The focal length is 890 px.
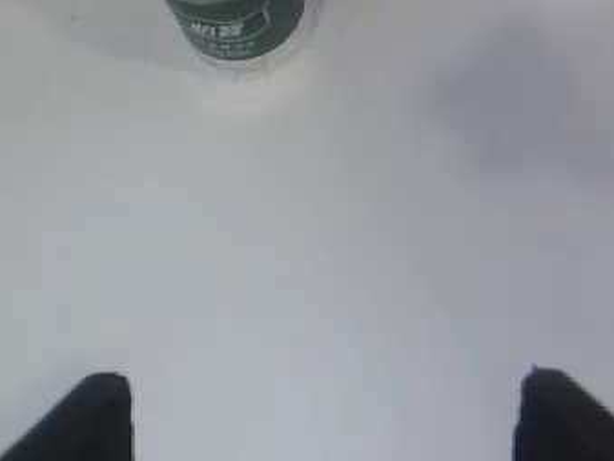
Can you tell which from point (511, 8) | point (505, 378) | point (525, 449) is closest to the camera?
point (525, 449)

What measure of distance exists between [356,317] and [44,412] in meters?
0.144

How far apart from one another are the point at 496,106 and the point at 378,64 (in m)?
0.058

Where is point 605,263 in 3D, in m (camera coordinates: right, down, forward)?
(0.126, 0.014, 0.380)

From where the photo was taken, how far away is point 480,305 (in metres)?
0.383

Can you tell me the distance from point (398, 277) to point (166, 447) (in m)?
0.123

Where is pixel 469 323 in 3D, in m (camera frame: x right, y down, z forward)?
(0.069, 0.039, 0.382)

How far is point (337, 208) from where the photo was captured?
40.2cm

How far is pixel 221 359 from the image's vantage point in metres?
0.394

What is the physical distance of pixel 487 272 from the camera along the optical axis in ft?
1.267

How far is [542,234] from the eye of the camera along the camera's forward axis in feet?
1.268

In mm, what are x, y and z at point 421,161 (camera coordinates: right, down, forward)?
(52, -31, 402)

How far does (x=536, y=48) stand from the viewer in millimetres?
406

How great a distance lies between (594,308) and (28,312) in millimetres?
250

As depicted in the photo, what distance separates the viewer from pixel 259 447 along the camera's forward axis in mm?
383

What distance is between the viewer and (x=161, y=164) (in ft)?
1.374

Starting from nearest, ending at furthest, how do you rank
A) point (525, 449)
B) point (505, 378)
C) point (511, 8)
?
point (525, 449) < point (505, 378) < point (511, 8)

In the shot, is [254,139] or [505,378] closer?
[505,378]

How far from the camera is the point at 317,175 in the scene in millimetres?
407

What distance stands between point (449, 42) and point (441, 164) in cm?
5.9

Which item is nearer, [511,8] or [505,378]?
[505,378]

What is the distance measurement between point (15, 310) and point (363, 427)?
16.7 centimetres

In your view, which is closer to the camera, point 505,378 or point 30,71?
point 505,378
